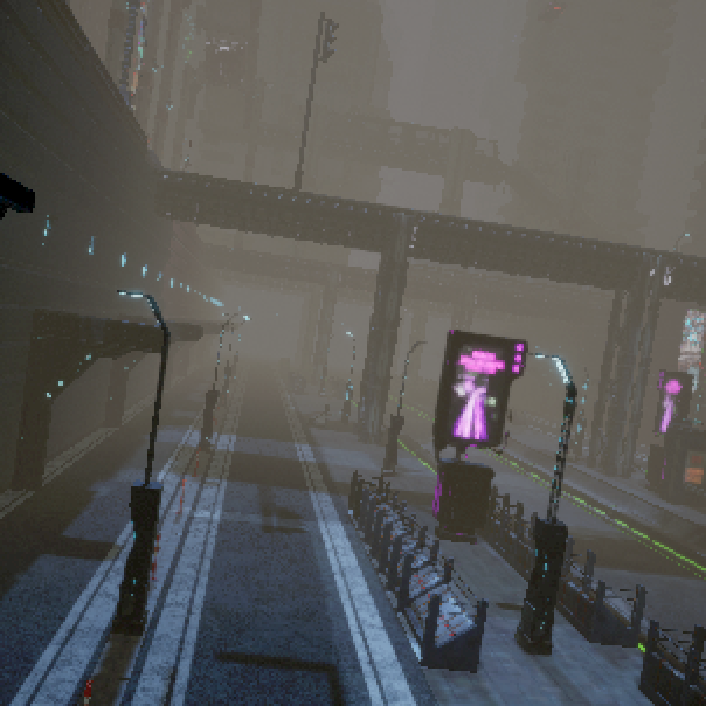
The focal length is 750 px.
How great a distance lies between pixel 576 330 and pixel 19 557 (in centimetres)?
7225

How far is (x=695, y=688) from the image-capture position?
12.1m

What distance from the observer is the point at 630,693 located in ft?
43.5

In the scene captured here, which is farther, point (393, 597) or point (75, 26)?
point (75, 26)

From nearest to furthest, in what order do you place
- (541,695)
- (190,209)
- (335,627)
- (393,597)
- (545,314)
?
(541,695), (335,627), (393,597), (190,209), (545,314)

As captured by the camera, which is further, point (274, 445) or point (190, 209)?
point (190, 209)

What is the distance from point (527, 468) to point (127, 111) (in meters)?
29.3

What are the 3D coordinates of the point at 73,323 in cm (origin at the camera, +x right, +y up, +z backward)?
(-756, 77, -1984)

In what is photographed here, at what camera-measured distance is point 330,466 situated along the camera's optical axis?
1216 inches

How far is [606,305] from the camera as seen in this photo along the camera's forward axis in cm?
7635

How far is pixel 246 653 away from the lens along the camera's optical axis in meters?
12.3

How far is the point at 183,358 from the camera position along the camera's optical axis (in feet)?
202

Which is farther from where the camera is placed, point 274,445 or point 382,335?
point 382,335

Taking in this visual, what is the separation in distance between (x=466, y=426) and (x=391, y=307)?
58.8ft

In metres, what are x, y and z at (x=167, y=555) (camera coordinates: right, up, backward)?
(-4.18, -4.53, -16.46)

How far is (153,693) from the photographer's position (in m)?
10.5

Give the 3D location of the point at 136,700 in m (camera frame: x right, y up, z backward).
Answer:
(-3.05, -4.89, -10.29)

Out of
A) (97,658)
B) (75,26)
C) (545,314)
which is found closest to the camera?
(97,658)

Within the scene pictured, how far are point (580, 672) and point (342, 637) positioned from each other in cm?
441

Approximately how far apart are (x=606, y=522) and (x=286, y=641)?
24.3 metres

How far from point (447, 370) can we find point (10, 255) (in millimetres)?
12038

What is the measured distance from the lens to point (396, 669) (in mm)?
12610

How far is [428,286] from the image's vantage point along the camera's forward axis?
74.3 m
